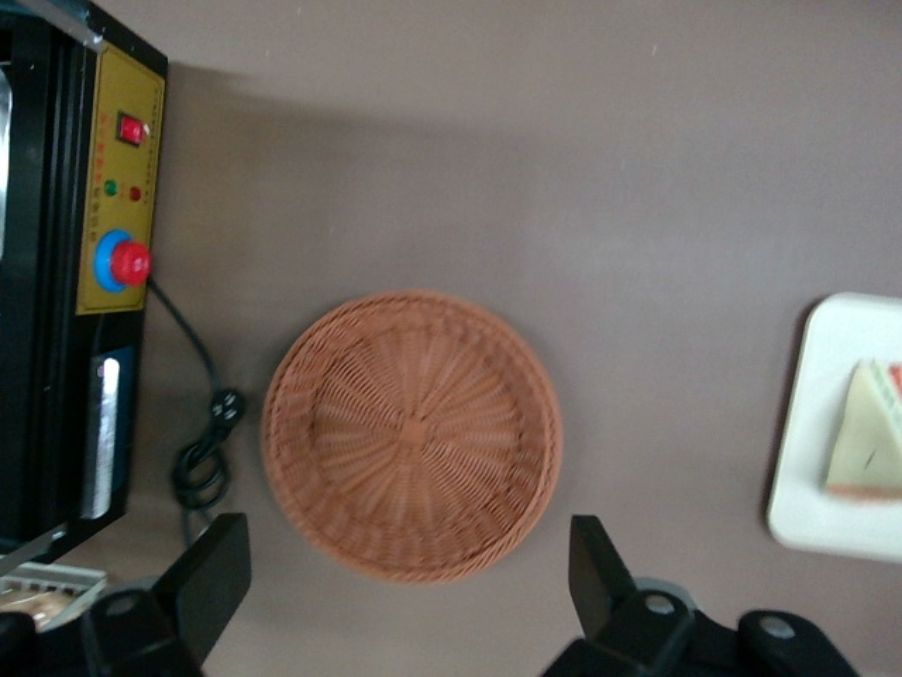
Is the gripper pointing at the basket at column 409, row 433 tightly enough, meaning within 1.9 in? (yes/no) No.
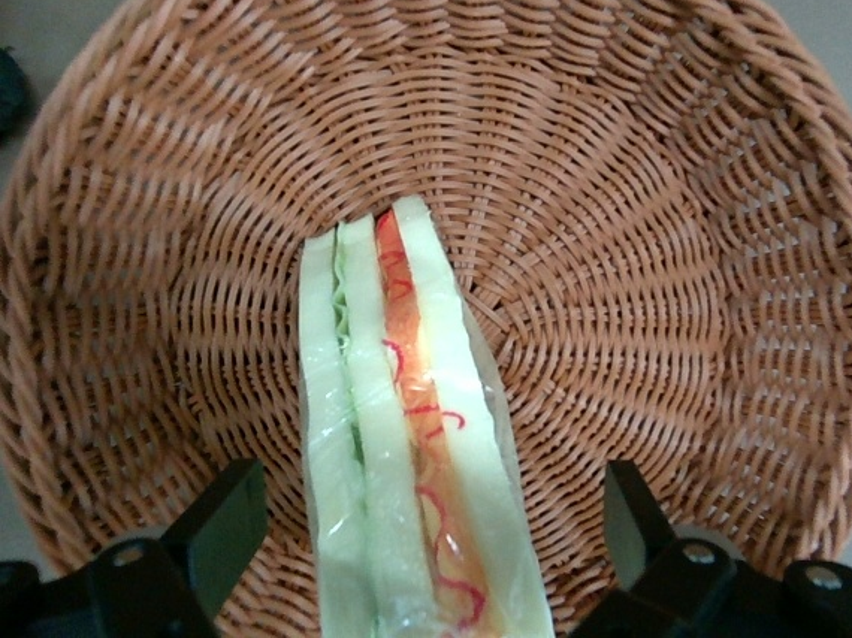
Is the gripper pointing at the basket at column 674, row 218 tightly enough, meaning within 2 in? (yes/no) No.
